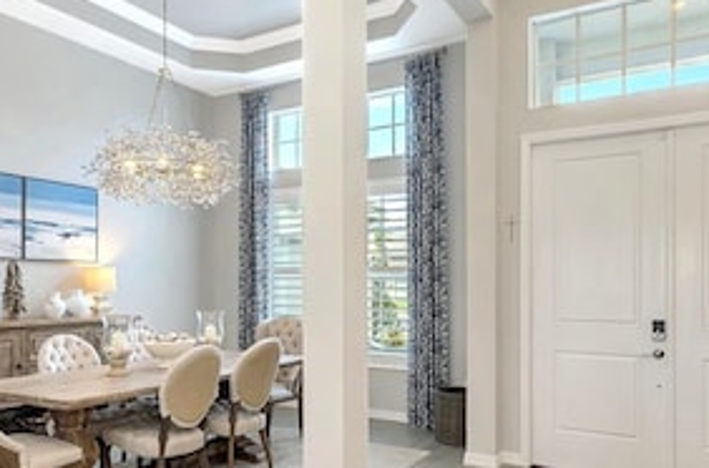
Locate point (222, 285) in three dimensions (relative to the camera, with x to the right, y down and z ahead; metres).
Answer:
(-1.54, 0.63, 6.99)

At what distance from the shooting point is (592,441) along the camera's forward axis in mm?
4183

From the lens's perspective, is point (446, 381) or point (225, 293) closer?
point (446, 381)

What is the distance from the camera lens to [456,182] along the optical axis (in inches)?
225

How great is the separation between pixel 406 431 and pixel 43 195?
3825 mm

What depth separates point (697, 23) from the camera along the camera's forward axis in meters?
4.11

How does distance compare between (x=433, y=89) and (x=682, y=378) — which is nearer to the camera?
(x=682, y=378)

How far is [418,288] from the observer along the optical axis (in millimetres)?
5704

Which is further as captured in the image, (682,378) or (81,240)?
(81,240)

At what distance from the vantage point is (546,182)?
14.6ft

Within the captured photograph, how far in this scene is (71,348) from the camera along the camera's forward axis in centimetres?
449

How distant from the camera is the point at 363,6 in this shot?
2.76 meters

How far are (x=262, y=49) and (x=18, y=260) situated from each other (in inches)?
125

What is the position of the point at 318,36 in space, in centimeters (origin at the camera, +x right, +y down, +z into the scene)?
(-16, -82, 265)

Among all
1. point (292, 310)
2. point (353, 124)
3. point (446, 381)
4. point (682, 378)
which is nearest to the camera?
point (353, 124)

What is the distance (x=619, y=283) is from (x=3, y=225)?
475cm

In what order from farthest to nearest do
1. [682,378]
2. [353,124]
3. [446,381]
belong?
1. [446,381]
2. [682,378]
3. [353,124]

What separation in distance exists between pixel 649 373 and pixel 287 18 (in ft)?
14.7

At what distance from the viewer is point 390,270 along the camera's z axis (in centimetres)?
610

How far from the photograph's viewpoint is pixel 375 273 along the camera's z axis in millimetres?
6114

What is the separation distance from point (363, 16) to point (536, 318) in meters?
2.61

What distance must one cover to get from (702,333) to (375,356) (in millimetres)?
2980

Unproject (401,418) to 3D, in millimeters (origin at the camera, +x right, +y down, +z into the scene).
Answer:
(442, 1818, 5831)
